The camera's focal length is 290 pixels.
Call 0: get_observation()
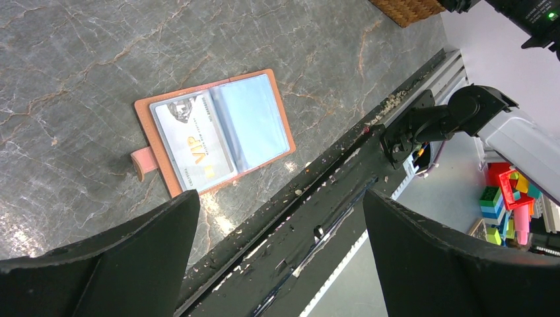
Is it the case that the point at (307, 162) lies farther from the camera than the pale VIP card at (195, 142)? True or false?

true

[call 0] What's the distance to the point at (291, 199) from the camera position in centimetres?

37.2

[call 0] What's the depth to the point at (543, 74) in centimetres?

60.3

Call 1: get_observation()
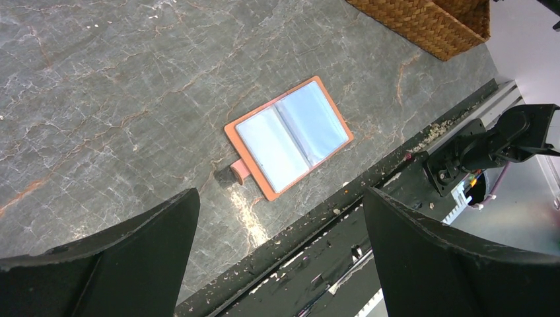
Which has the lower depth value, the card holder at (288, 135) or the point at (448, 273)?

point at (448, 273)

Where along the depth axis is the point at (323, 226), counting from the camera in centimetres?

38.1

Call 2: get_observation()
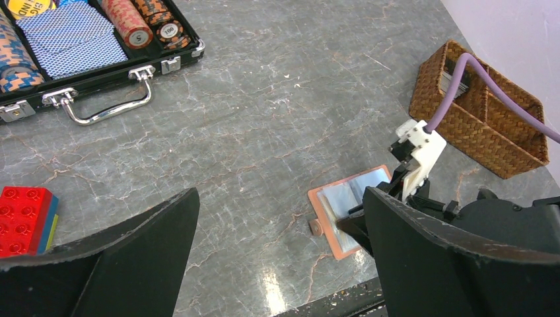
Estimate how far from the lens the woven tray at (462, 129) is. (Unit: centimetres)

53.4

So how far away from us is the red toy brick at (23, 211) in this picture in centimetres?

25.9

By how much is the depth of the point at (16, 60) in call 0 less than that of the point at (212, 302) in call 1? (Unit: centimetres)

9.7

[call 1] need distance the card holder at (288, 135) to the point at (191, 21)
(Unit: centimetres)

17.8

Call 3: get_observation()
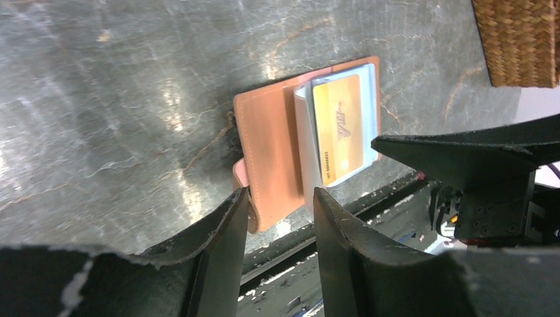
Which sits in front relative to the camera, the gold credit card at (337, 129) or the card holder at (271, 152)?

card holder

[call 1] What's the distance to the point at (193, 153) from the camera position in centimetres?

31.3

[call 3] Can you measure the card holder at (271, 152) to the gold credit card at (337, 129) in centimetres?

6.7

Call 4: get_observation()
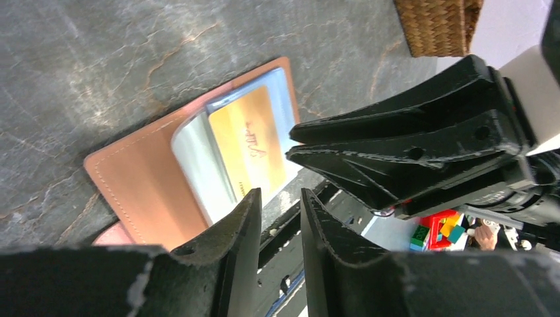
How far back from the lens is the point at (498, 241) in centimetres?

126.0

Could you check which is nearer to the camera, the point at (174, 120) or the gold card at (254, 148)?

point at (174, 120)

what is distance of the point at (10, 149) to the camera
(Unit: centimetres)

11.6

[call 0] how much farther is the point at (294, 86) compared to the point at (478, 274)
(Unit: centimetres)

30.7

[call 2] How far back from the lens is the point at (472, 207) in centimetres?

21.1

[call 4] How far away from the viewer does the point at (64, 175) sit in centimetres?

13.2

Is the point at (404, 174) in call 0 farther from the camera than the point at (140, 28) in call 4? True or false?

true

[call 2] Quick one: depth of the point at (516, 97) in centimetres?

61.9

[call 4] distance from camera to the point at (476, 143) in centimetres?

14.3

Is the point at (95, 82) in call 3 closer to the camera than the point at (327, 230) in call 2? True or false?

true

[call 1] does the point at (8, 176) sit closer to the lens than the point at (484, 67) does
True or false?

true

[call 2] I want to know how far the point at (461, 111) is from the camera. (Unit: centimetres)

51.0

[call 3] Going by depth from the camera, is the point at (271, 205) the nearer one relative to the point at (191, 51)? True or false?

false

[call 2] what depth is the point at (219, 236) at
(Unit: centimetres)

35.2

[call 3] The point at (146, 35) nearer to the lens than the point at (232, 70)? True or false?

true

